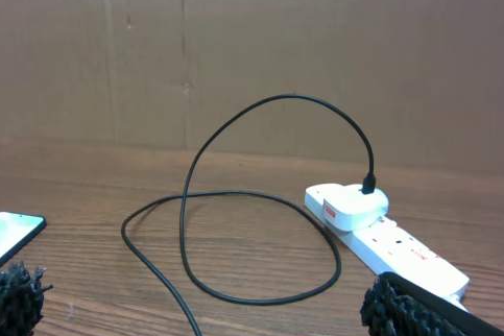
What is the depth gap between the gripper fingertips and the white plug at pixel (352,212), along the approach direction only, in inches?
It's 9.6 inches.
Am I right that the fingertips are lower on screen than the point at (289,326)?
No.
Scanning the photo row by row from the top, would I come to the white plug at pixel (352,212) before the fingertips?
Yes.
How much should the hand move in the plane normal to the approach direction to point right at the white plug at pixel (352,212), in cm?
Move 15.3 centimetres right and 13.0 centimetres down.
